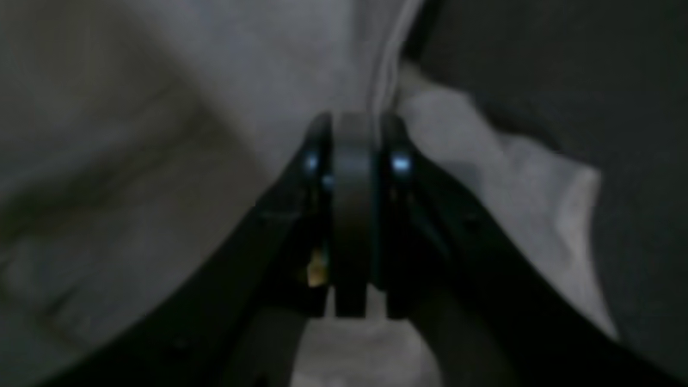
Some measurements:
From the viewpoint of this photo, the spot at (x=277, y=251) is 76 millimetres away.
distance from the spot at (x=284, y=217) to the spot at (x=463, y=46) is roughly 114 millimetres
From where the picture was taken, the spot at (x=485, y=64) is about 168 millimetres away.
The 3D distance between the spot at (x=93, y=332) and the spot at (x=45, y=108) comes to 92 millimetres.
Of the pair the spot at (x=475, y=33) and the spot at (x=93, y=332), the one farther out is the spot at (x=93, y=332).
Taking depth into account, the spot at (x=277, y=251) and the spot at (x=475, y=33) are 125 millimetres apart.
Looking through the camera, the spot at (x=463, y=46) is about 167 millimetres away.
